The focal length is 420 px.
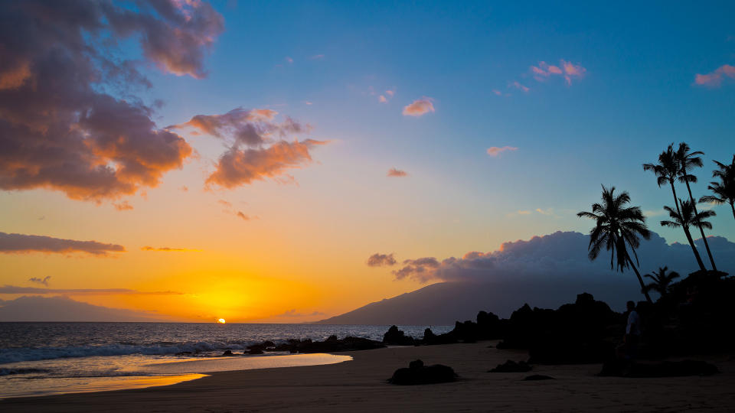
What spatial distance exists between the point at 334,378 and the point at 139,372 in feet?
41.3

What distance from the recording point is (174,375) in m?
19.8

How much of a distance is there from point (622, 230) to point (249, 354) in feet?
117

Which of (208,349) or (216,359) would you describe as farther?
(208,349)

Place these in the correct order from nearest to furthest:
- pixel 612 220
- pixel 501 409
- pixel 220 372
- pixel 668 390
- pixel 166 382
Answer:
pixel 501 409 → pixel 668 390 → pixel 166 382 → pixel 220 372 → pixel 612 220

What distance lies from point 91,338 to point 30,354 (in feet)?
142

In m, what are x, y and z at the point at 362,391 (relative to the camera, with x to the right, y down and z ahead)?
(-0.13, 4.76, 10.84)

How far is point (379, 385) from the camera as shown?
12086 mm

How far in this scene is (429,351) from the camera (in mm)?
30359

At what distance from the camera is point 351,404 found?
875 cm

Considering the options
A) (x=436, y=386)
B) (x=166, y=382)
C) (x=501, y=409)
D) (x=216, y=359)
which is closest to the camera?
(x=501, y=409)

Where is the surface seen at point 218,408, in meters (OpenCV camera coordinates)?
(-3.22, 4.36, 9.14)

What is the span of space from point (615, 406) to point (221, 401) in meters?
8.35

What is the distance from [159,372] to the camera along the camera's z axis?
70.5 feet

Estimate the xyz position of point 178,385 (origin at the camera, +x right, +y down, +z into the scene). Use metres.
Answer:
(-6.69, 6.31, 14.92)

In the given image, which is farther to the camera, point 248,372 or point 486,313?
point 486,313

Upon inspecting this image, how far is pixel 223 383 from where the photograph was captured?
1470 centimetres

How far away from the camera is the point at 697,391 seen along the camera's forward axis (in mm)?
8734

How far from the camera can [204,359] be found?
3192 cm

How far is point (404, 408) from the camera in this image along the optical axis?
8102 millimetres

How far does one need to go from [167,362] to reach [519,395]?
88.2ft

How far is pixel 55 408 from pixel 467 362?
15371mm

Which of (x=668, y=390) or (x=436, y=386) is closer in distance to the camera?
(x=668, y=390)
